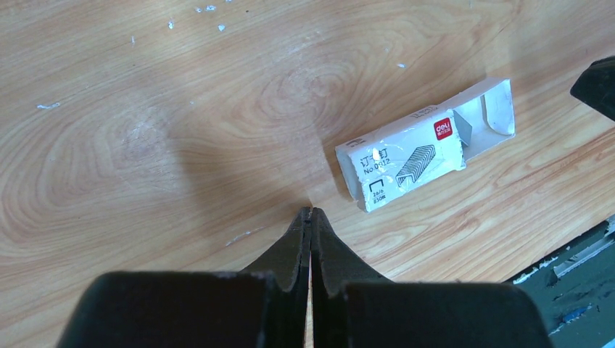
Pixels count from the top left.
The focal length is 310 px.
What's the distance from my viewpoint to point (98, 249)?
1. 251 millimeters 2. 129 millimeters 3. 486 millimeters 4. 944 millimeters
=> 2
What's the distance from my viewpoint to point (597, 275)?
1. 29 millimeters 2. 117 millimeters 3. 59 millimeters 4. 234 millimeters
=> 4
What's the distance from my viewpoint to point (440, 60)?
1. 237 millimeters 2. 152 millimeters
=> 2
